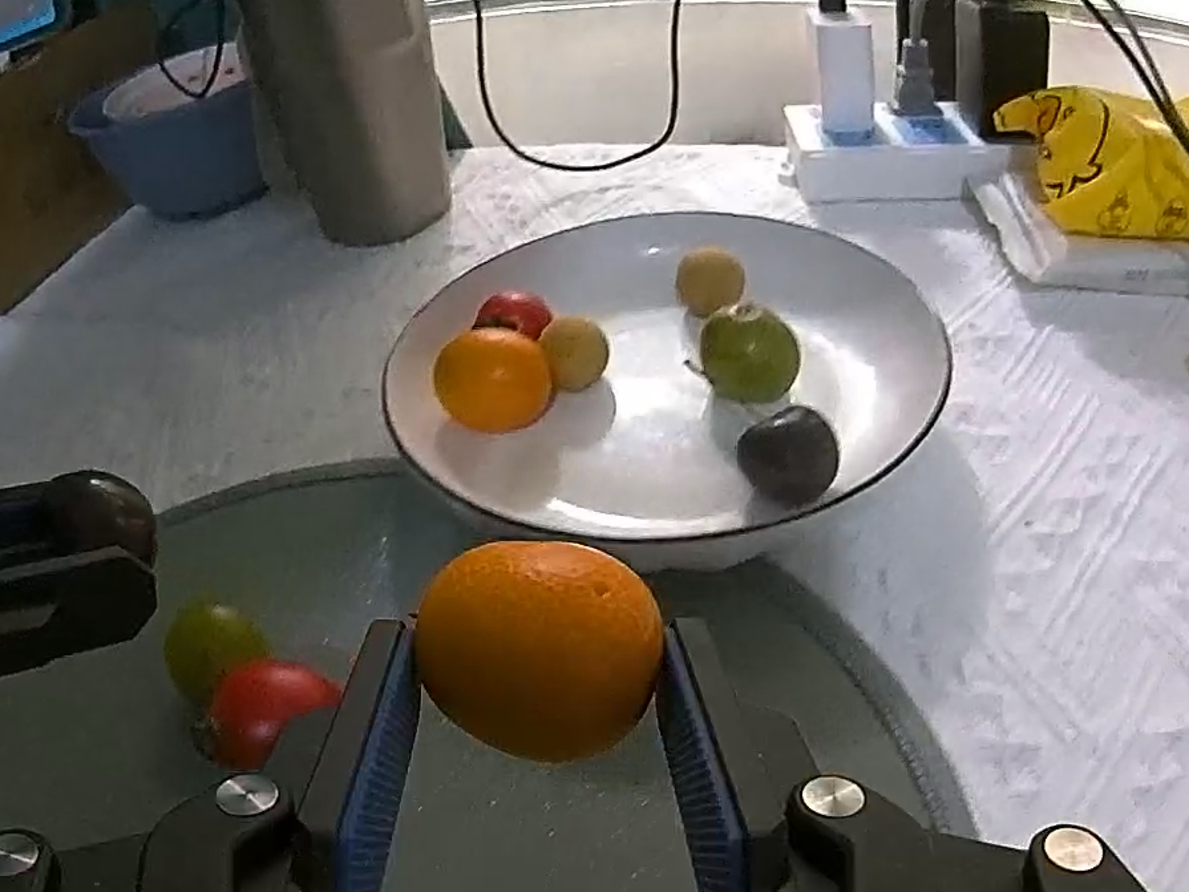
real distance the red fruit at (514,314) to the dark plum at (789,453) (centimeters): 11.0
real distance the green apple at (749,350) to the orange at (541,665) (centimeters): 15.8
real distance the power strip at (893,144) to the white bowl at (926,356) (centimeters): 17.0
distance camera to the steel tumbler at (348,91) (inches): 13.7
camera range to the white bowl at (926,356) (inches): 8.9
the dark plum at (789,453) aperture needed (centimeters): 2.6
